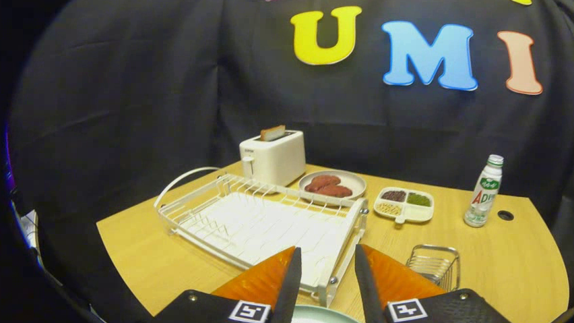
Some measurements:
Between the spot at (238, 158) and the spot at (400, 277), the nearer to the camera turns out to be the spot at (400, 277).
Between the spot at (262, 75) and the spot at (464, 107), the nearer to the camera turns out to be the spot at (464, 107).
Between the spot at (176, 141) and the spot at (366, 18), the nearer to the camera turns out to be the spot at (366, 18).
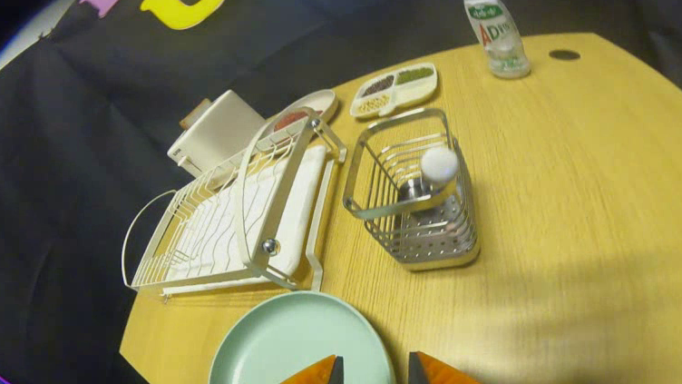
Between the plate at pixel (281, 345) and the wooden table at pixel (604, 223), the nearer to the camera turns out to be the wooden table.
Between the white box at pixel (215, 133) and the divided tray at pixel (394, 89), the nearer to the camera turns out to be the divided tray.
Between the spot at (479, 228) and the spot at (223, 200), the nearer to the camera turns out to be the spot at (479, 228).
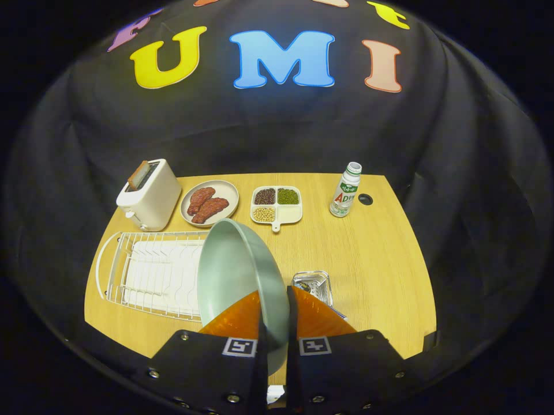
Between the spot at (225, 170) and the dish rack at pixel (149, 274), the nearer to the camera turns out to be the dish rack at pixel (149, 274).
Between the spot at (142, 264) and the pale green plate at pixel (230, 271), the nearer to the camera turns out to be the pale green plate at pixel (230, 271).
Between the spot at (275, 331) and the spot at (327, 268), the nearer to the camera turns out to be the spot at (275, 331).
